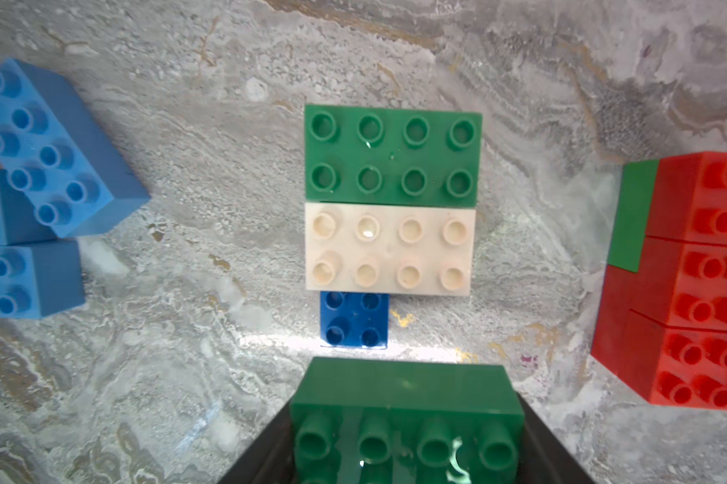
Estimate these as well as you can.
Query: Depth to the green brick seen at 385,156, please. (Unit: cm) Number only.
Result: 10.3
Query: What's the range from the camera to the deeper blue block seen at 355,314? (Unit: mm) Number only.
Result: 130
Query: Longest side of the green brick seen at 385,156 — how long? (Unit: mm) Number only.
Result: 62
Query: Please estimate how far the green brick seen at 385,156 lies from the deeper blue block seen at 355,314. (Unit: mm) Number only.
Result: 67
